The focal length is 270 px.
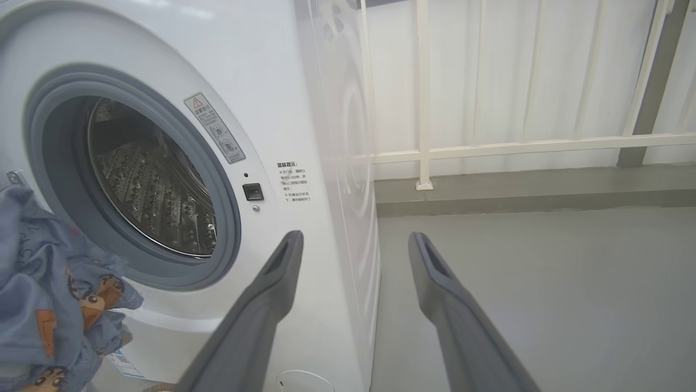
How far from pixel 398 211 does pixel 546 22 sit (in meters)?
0.839

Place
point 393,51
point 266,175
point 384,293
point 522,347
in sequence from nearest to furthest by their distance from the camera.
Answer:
point 266,175, point 522,347, point 384,293, point 393,51

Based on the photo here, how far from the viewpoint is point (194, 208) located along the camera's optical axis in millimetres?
697

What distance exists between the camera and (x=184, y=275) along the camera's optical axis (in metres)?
0.429

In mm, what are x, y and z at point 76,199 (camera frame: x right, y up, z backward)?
(-433, -4, -414)

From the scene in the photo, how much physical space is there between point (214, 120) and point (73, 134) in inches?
11.19

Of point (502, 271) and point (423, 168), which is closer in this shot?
point (502, 271)

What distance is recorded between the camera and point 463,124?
42.65 inches

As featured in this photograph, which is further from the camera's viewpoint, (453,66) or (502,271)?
(453,66)

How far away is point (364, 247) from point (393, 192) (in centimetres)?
70.9

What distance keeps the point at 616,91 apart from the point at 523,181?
0.437 meters

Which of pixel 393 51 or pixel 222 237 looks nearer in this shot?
pixel 222 237

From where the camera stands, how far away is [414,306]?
70.1cm

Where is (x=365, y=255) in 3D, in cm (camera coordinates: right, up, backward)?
(3.4, -10.8, -49.6)

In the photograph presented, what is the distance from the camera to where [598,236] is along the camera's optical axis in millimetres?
837

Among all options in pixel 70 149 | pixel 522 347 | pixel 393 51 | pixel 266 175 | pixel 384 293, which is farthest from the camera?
pixel 393 51

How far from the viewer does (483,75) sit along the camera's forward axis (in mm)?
971

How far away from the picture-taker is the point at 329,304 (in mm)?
359

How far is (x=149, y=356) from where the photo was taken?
508 millimetres

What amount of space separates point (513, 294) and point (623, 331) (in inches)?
8.71

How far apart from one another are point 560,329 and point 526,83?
85.0 centimetres

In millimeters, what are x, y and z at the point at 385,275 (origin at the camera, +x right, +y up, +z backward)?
(119, -240, -819)

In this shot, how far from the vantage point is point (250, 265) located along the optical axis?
14.90 inches
